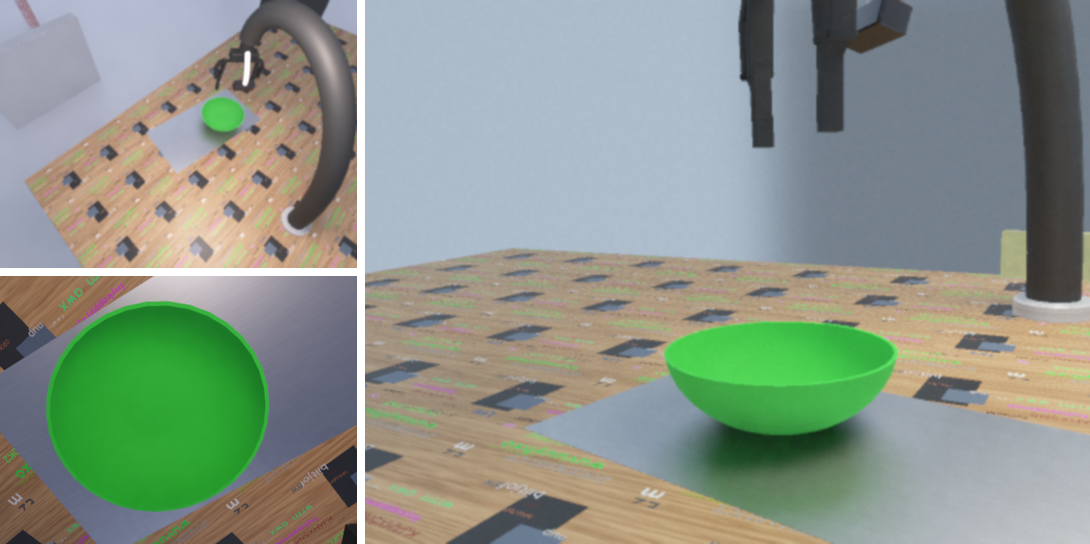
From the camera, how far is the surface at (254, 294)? About 27.6 cm from the camera.
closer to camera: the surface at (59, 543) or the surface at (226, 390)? The surface at (226, 390) is nearer the lens.
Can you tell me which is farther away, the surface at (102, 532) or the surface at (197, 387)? The more distant is the surface at (102, 532).
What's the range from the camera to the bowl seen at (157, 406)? 29.4 cm, roughly.
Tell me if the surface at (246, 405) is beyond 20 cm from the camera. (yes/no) yes
